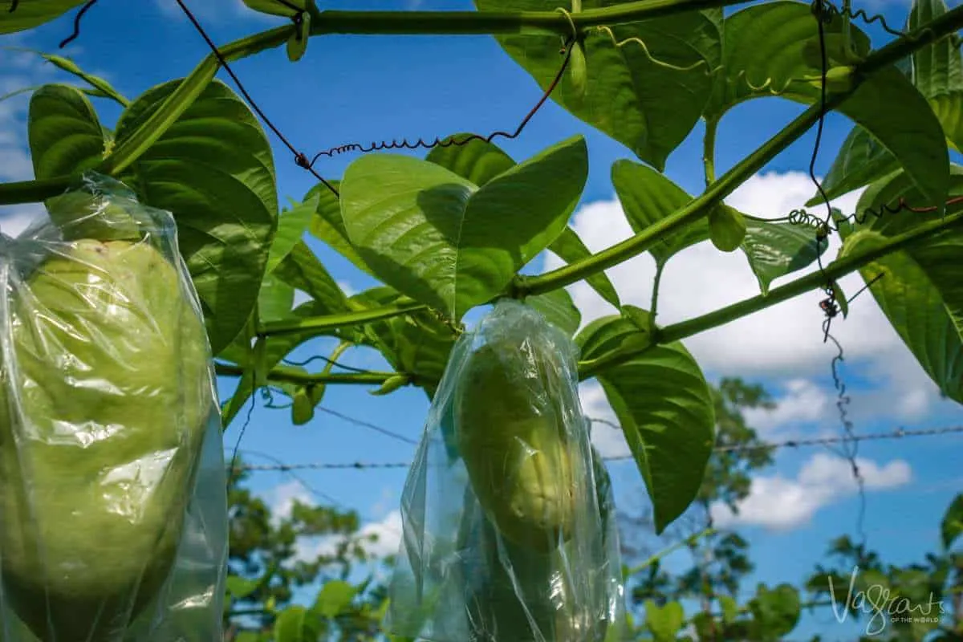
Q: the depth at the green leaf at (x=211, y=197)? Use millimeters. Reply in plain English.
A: I'd estimate 882 mm.
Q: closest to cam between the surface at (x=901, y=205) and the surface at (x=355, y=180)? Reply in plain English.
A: The closer one is the surface at (x=355, y=180).
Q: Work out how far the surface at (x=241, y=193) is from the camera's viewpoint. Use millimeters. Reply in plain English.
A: That's 881 mm.
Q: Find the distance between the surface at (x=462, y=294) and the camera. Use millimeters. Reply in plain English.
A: That's 803 mm.
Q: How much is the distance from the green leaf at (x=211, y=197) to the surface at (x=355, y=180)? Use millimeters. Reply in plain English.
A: Around 105 mm, point to point.
